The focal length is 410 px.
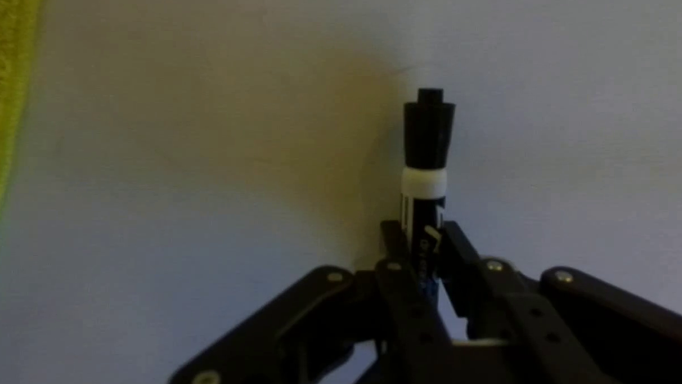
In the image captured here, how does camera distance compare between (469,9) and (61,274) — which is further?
(61,274)

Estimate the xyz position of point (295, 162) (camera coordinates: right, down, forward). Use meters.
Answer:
(-0.019, -0.012, 0.170)

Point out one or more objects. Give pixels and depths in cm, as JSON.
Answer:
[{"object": "marker", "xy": [425, 184], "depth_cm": 14.9}]

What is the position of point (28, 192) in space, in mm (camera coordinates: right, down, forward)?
(-129, 0, 172)

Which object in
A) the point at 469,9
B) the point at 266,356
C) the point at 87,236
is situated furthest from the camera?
the point at 87,236

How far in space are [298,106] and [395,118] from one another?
0.039 m

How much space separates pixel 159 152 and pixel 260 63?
0.181 ft

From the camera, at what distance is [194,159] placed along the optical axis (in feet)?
0.555

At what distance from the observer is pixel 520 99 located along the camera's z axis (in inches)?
6.43

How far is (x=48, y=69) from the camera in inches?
6.26

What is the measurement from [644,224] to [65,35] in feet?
0.809

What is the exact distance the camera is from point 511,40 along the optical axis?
0.516 feet

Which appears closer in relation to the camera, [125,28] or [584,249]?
[125,28]

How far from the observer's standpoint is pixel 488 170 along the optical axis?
17.1cm

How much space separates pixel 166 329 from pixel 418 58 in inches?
6.39

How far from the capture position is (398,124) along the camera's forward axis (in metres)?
0.166

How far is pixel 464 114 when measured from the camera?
0.541ft

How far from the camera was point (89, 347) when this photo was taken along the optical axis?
19.3 centimetres
